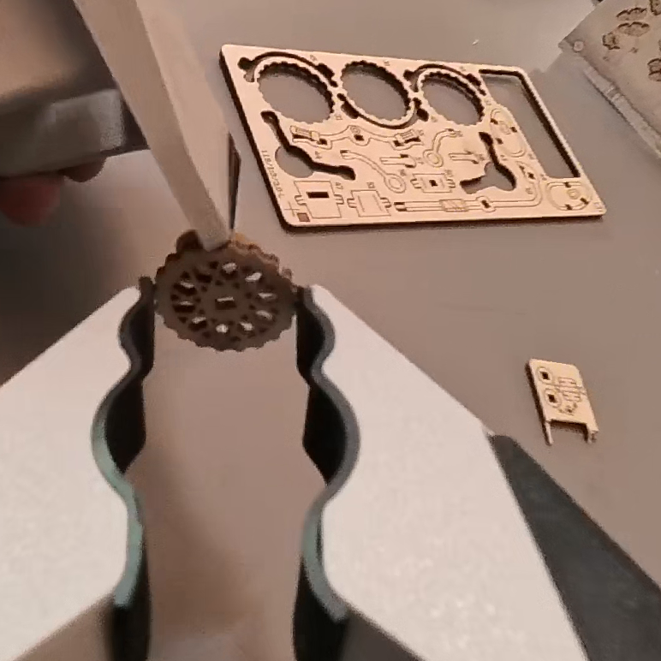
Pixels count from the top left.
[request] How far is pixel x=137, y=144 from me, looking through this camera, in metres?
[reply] 0.162 metres
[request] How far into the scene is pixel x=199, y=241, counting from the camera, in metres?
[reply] 0.143 metres
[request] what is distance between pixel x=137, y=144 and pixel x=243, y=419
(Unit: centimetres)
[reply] 8.4 centimetres
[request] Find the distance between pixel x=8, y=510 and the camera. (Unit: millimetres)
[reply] 75 millimetres
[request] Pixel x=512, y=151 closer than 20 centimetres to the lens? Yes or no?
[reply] No
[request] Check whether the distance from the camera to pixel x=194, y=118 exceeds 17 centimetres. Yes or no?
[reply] No
